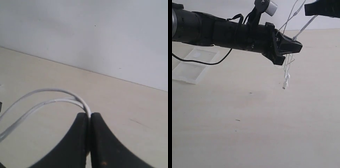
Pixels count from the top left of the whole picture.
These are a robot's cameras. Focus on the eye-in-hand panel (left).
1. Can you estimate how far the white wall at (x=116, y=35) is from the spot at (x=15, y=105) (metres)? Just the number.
0.34
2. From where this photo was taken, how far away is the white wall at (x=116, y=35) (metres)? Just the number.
0.47
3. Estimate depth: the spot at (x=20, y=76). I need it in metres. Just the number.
0.56
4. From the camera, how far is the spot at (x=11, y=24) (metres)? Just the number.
0.56
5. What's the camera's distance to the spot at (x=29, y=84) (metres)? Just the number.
0.54
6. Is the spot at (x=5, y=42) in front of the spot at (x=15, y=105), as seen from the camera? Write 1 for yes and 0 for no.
0
